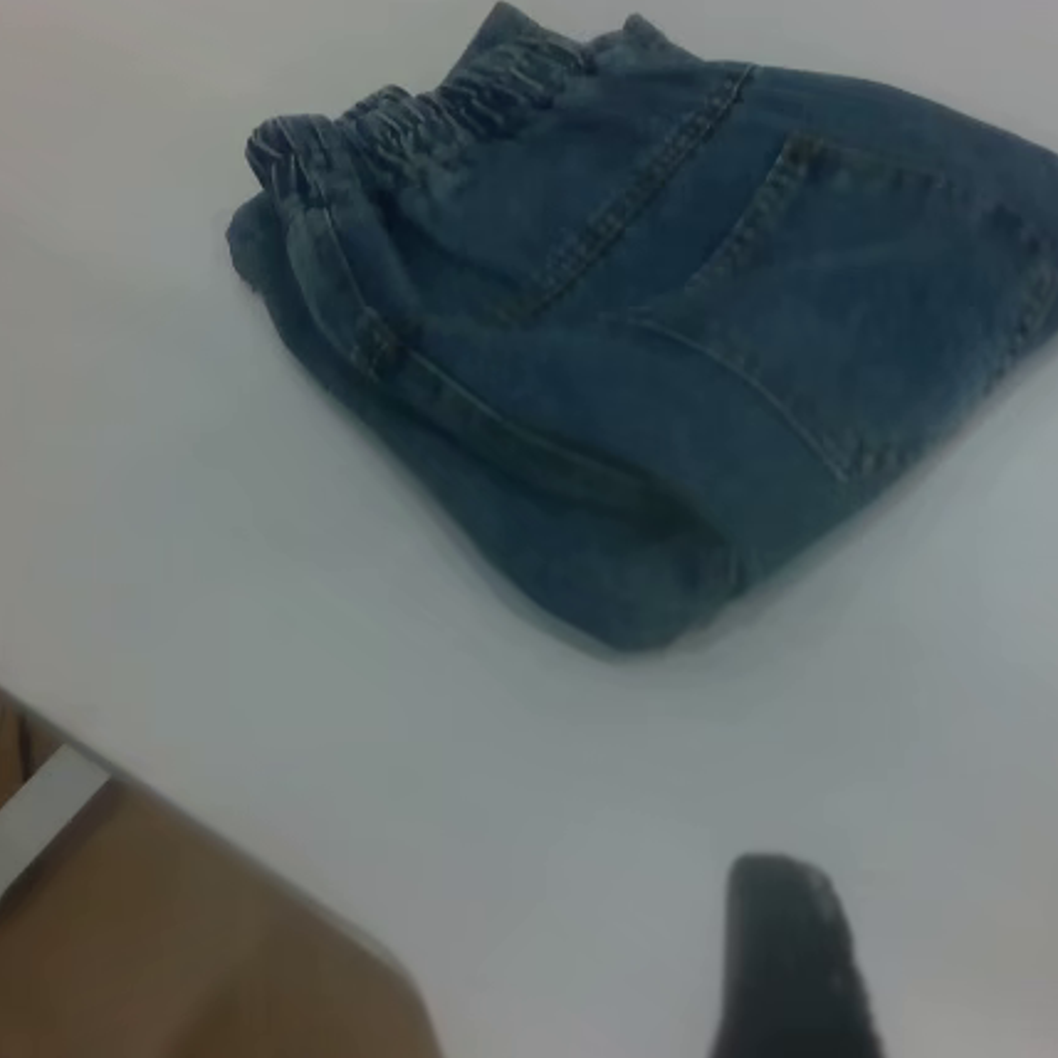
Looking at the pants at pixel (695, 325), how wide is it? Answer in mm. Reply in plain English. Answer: About 220 millimetres across.
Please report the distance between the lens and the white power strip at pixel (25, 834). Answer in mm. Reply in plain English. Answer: I'd say 1495 millimetres.
